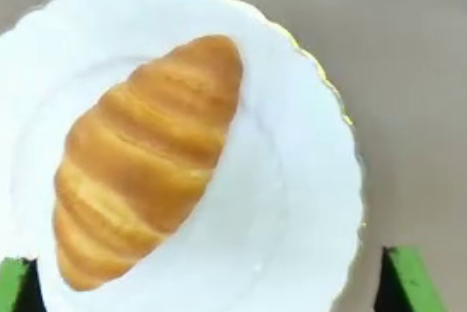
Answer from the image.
width of the bread (cm): 6.5
approx. length of the bread (cm): 12.2
